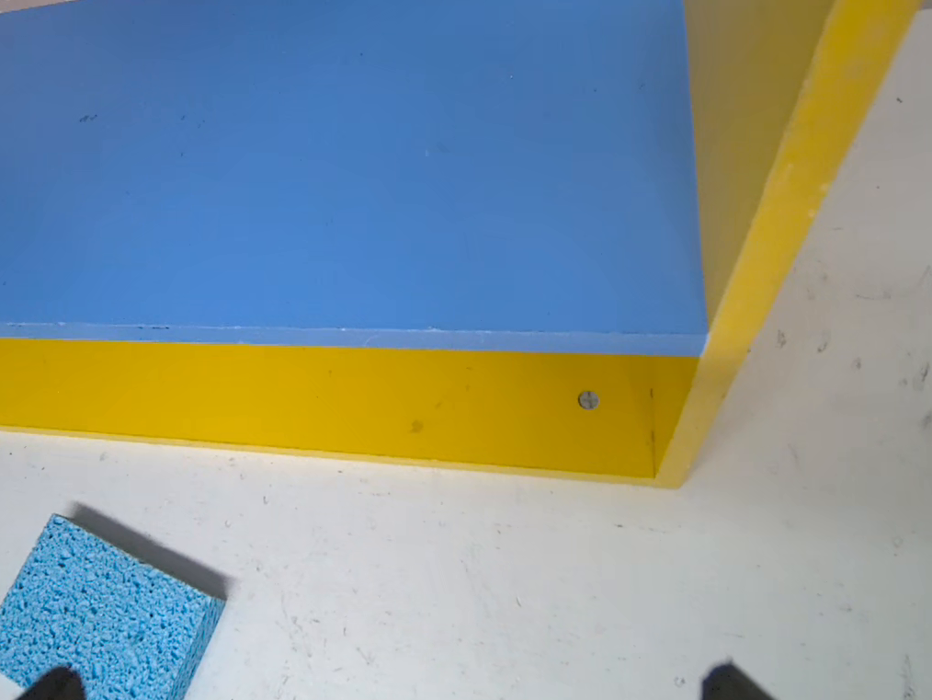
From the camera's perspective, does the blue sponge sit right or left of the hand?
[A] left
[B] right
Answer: A
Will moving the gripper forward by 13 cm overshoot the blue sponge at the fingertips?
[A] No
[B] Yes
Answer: A
